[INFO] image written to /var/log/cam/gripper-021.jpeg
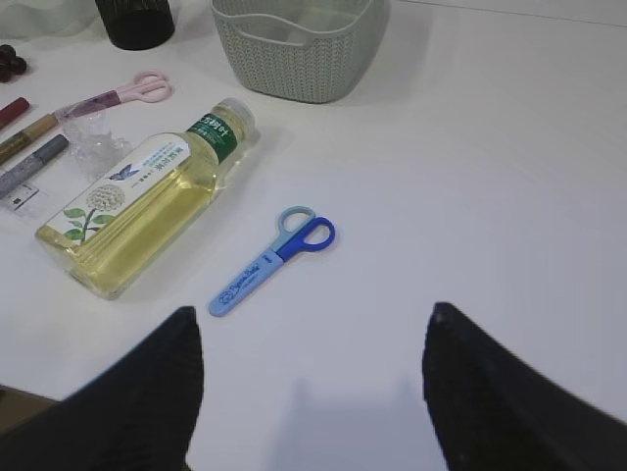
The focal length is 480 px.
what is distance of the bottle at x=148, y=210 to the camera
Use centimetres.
37.0cm
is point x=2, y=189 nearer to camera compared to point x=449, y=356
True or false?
false
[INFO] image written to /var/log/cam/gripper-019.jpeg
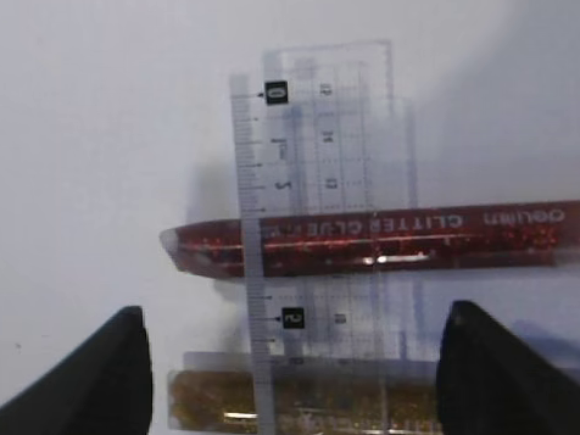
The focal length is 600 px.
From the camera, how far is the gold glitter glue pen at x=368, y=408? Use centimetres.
14.1cm
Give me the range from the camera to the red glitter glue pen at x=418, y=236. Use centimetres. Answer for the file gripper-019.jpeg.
13.2cm
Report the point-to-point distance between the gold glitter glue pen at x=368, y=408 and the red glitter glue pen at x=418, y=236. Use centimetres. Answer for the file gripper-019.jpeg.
4.2cm
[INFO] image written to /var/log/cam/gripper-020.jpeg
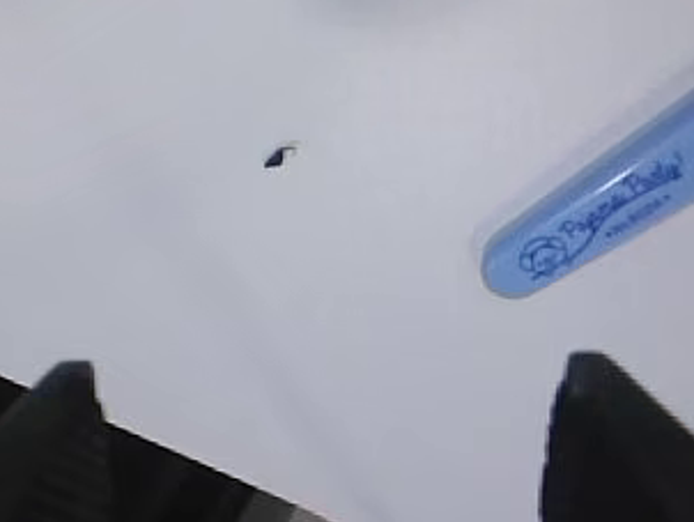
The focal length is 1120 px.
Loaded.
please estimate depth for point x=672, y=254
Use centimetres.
24.9cm
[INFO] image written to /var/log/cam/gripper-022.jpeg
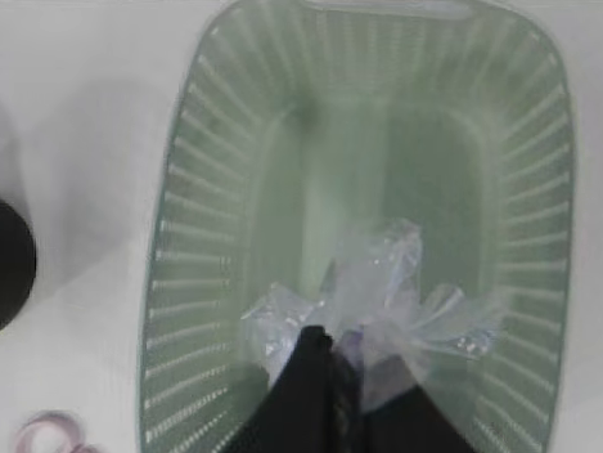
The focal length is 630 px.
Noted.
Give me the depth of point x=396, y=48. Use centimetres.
28.5cm
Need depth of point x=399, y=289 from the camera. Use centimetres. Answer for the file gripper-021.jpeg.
37.8cm
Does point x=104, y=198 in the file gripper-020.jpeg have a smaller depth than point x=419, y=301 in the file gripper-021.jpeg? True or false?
true
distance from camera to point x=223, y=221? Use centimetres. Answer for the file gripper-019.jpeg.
14.4cm
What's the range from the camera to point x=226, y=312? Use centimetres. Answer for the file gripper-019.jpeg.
15.5cm
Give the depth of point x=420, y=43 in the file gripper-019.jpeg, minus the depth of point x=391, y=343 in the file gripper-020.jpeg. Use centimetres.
-13.8cm
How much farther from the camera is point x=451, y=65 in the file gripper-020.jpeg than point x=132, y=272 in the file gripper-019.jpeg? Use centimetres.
8.0cm
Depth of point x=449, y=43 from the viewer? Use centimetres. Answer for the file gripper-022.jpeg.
27.3cm
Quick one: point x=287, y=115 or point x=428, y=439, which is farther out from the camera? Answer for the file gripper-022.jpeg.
point x=287, y=115
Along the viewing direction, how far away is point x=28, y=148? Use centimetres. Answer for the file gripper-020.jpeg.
26.7cm
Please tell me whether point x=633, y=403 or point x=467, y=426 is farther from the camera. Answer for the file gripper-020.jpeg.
point x=467, y=426
